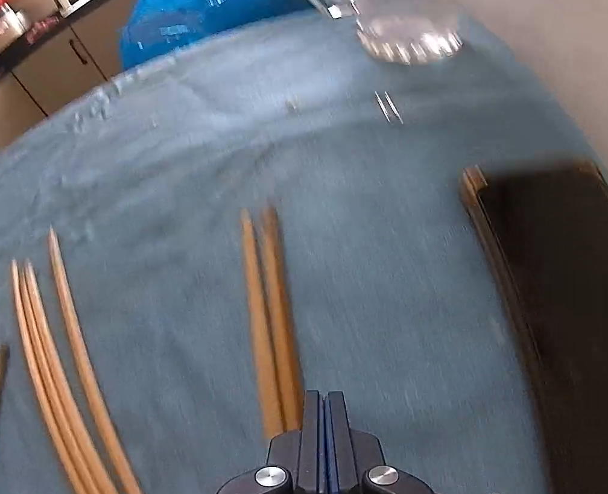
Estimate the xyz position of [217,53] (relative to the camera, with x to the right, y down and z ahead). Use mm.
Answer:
(-84, -192, 321)

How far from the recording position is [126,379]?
0.493 feet

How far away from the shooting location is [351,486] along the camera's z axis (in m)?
0.069

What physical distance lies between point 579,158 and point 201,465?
234mm

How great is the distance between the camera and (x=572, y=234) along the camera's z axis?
127 millimetres

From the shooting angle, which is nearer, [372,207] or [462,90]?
[372,207]

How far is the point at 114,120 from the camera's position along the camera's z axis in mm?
301

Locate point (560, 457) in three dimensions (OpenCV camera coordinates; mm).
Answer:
(87, 67, 87)

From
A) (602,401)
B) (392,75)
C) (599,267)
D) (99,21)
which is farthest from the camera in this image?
(99,21)

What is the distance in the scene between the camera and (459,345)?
0.125m

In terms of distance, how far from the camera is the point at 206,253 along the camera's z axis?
17.8 centimetres

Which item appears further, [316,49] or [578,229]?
[316,49]

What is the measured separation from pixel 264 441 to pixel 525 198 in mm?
149

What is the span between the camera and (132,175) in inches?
9.31

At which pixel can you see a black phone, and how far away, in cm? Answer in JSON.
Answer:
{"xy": [588, 335], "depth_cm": 10.5}

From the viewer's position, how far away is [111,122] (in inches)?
11.85

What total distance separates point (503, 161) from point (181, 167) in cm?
18.7

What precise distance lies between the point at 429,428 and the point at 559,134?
17.8 centimetres
